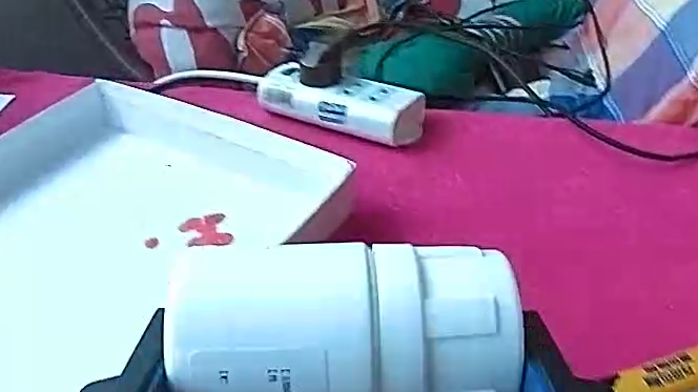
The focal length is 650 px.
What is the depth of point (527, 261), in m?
0.373
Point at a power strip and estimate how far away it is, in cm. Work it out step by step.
Position in the image: (380, 112)
Edge pixels: (259, 86), (423, 123)
Size in pixels = sqrt((423 - 259)^2 + (123 - 86)^2) = 168 px
Physical size: about 13.4 cm
Depth = focal length * physical size / size in pixels = 650 * 13.4 / 168 = 51.8 cm
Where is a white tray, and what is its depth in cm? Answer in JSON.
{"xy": [28, 284], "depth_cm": 36.8}
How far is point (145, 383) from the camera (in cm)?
9.1
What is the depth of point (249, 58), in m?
0.602
